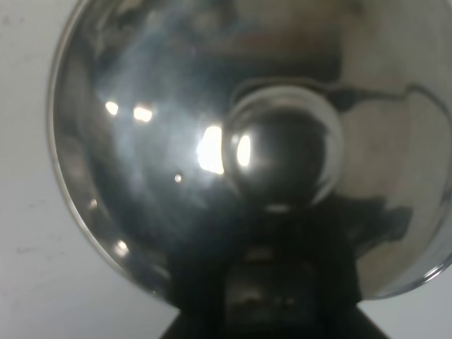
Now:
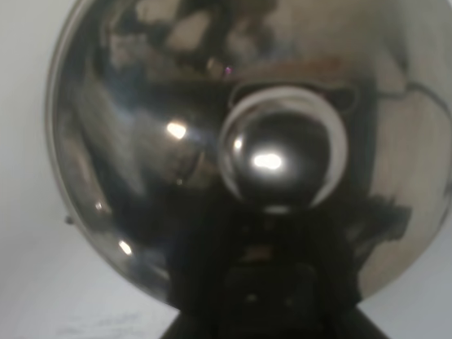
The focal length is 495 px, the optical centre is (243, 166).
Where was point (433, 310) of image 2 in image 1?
out of view
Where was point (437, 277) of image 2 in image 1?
out of view
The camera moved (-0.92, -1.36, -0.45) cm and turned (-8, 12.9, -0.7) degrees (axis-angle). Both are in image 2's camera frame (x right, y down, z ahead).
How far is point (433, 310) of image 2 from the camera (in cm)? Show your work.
In image 1: out of view, so can't triangulate
Depth by eye: about 50.3 cm
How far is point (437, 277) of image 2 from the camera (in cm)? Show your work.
In image 1: out of view, so can't triangulate
Depth by eye: about 50.1 cm
